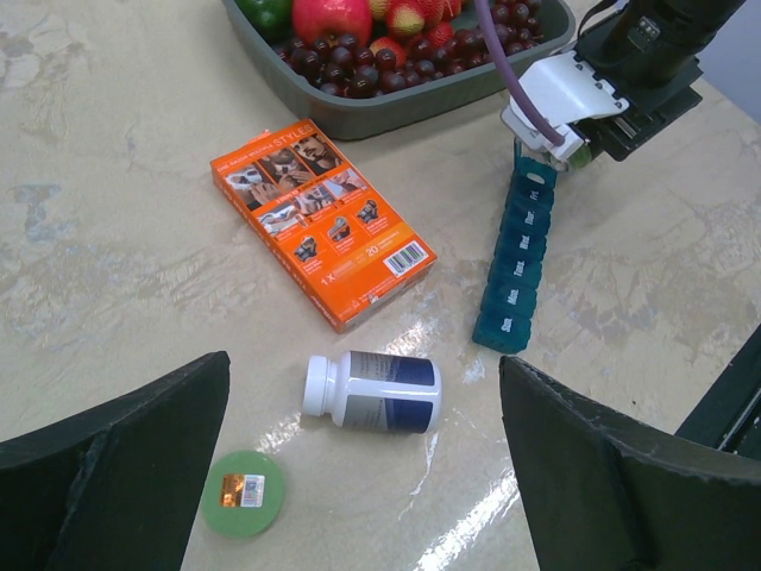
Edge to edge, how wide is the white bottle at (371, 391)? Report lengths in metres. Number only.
0.048
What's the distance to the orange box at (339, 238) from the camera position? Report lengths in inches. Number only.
14.3
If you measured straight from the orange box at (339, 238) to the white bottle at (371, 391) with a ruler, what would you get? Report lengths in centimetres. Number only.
13.1
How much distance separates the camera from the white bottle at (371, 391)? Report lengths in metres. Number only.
0.289
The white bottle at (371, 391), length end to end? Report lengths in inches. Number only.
3.3
